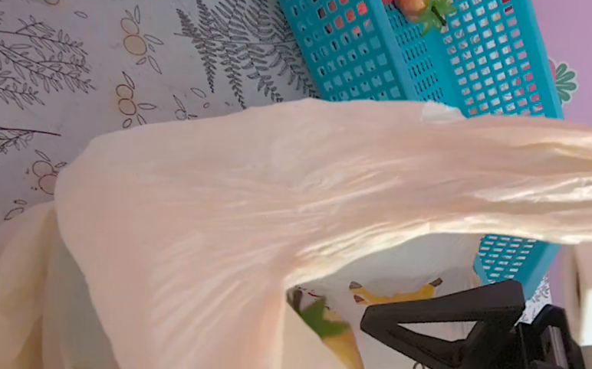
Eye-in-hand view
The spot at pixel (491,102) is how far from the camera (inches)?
Depth: 22.0 in.
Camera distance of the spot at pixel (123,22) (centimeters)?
Roughly 35.4 cm from the viewpoint.
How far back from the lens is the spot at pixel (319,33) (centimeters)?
Somewhere near 41.1 cm.
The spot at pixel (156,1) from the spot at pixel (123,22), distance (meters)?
That's roughly 0.029 m.
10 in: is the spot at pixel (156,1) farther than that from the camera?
yes
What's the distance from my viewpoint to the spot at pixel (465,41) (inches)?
It's 21.8 in away.
